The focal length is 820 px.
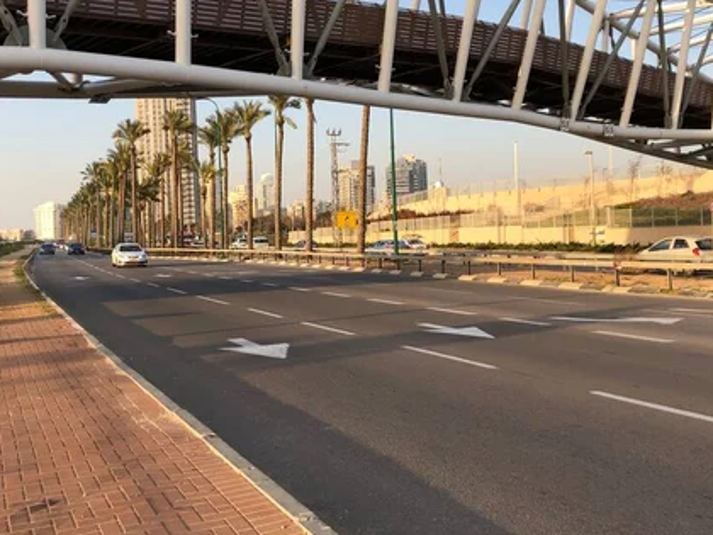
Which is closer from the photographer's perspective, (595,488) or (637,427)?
(595,488)

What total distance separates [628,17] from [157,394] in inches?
1470

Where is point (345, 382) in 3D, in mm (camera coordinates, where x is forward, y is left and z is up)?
(10427, 139, -1459)

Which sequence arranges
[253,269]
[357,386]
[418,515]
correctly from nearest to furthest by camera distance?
1. [418,515]
2. [357,386]
3. [253,269]

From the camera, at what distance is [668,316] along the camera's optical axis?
17353 mm

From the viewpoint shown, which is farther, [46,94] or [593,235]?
[593,235]

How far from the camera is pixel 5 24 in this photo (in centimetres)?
1957

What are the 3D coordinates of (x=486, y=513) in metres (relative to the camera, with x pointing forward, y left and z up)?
(5.43, -0.85, -1.61)

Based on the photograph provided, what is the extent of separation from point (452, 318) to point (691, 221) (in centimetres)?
4245

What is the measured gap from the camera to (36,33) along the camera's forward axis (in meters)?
19.0

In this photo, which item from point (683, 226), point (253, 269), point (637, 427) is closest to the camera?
point (637, 427)

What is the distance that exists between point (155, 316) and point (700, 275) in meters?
19.9

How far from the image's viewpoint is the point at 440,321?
16.9m

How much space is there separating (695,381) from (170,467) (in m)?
6.46

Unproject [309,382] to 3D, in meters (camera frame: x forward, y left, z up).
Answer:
(10.50, 0.60, -1.47)

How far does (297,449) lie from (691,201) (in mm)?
77714

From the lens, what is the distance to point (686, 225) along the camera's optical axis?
180 feet

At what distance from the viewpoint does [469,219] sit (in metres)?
78.2

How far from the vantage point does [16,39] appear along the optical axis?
2003 centimetres

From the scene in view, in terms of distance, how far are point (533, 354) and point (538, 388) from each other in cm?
268

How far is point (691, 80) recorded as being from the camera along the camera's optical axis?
39884mm

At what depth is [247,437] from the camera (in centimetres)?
775

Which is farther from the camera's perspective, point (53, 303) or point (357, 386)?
point (53, 303)
